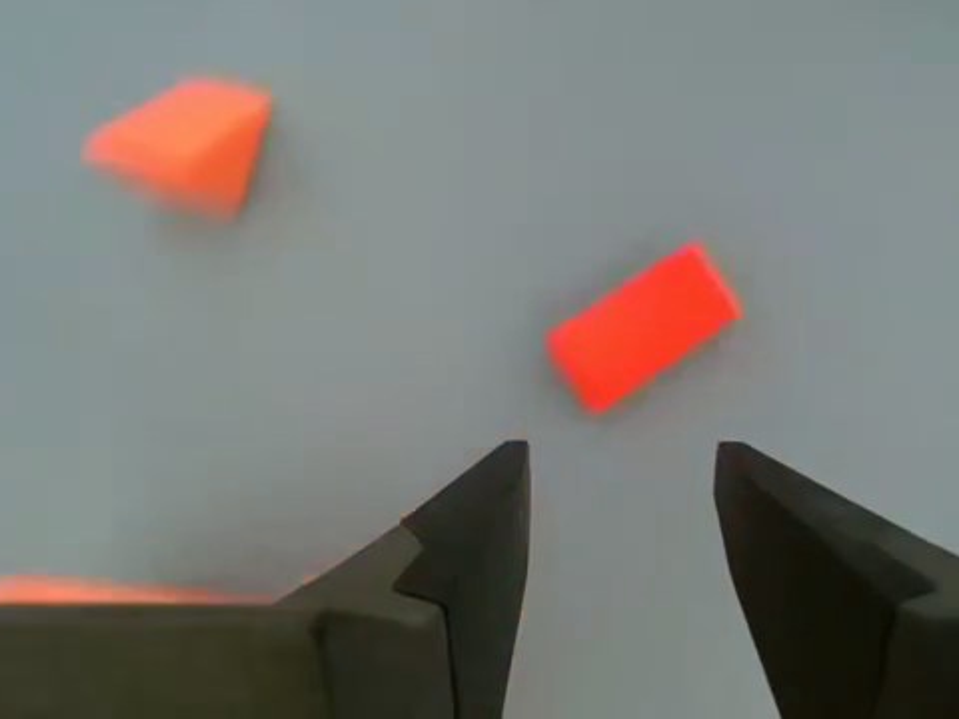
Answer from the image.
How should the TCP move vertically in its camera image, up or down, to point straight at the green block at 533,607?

green block not visible

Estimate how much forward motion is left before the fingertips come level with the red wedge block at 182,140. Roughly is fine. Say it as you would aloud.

ten centimetres

